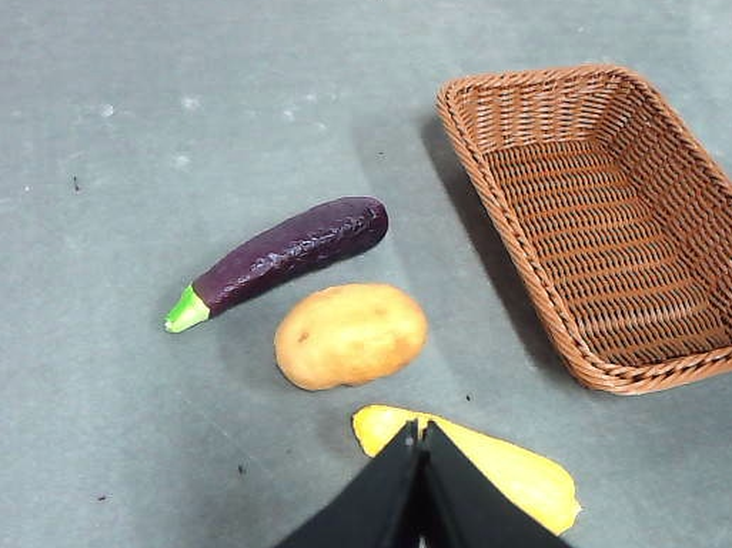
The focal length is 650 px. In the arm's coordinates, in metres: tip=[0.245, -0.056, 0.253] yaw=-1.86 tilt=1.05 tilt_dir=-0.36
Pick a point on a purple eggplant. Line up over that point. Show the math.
Purple eggplant: at (284, 257)
Going straight down, the gripper lands: below the picture
Offset right in the picture ~ -0.067 m
Offset up in the picture ~ 0.241 m
Picture right, in the arm's axes = (cos(yaw), sin(yaw)) = (cos(-1.86), sin(-1.86)) = (-0.285, -0.958)
Picture up, in the arm's axes = (-sin(yaw), cos(yaw)) = (0.958, -0.285)
Move = offset right * picture right + offset up * picture up = -0.067 * (-0.285, -0.958) + 0.241 * (0.958, -0.285) = (0.250, -0.004) m
Target = tip + move = (0.245, -0.056) + (0.250, -0.004) = (0.495, -0.060) m
Distance to move = sqrt(0.250**2 + (-0.004)**2) = 0.250 m
Lined up before the move (within 0.02 m)? 0.250 >= 0.02, so no
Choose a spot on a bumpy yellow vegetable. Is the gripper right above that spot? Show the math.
Bumpy yellow vegetable: at (502, 470)
Going straight down, the gripper lands: below the picture
Offset right in the picture ~ 0.069 m
Offset up in the picture ~ 0.093 m
Picture right, in the arm's axes = (cos(yaw), sin(yaw)) = (cos(-1.86), sin(-1.86)) = (-0.285, -0.958)
Picture up, in the arm's axes = (-sin(yaw), cos(yaw)) = (0.958, -0.285)
Move = offset right * picture right + offset up * picture up = 0.069 * (-0.285, -0.958) + 0.093 * (0.958, -0.285) = (0.069, -0.093) m
Target = tip + move = (0.245, -0.056) + (0.069, -0.093) = (0.314, -0.149) m
Distance to move = sqrt(0.069**2 + (-0.093)**2) = 0.116 m
Lined up (within 0.02 m)? 0.116 >= 0.02, so no
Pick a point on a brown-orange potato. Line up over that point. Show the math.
Brown-orange potato: at (350, 336)
Going straight down, the gripper lands: below the picture
Offset right in the picture ~ -0.018 m
Offset up in the picture ~ 0.166 m
Picture right, in the arm's axes = (cos(yaw), sin(yaw)) = (cos(-1.86), sin(-1.86)) = (-0.285, -0.958)
Picture up, in the arm's axes = (-sin(yaw), cos(yaw)) = (0.958, -0.285)
Move = offset right * picture right + offset up * picture up = -0.018 * (-0.285, -0.958) + 0.166 * (0.958, -0.285) = (0.164, -0.030) m
Target = tip + move = (0.245, -0.056) + (0.164, -0.030) = (0.409, -0.086) m
Distance to move = sqrt(0.164**2 + (-0.030)**2) = 0.167 m
Lined up before the move (within 0.02 m)? 0.167 >= 0.02, so no
